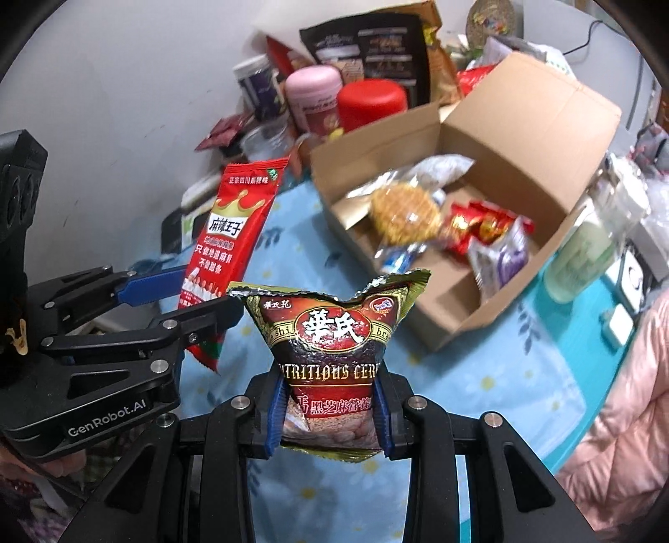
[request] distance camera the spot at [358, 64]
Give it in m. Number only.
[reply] 0.328
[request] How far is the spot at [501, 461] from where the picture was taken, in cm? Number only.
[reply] 4.3
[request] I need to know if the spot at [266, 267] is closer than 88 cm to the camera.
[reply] Yes.
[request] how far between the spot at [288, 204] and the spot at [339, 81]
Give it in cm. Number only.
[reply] 25.6
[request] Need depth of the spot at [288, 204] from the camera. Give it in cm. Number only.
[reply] 40.7
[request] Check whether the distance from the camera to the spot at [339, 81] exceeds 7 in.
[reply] Yes.
